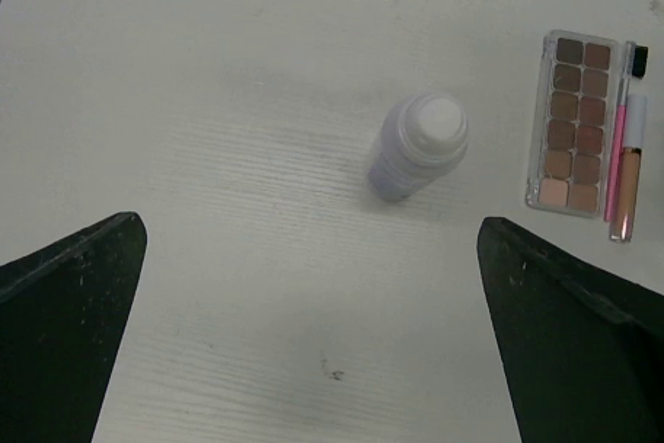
Q: If this photo were mirrored horizontally, would the brown eyeshadow palette appear to the left or right of the white bottle seen at x=420, y=144?
Options: left | right
A: left
Q: If this picture were rotated 90 degrees clockwise, which of the brown eyeshadow palette or the white bottle seen at x=420, y=144 would be further left?
Options: the brown eyeshadow palette | the white bottle
A: the white bottle
Q: If a curtain were drawn across the photo starting from the right edge, would the brown eyeshadow palette be hidden before the centre is?
Options: yes | no
A: yes
Q: If the white bottle seen at x=420, y=144 were put where the brown eyeshadow palette is and the brown eyeshadow palette where the white bottle seen at x=420, y=144 is, would the brown eyeshadow palette be moving away from the camera?
Options: yes | no
A: no
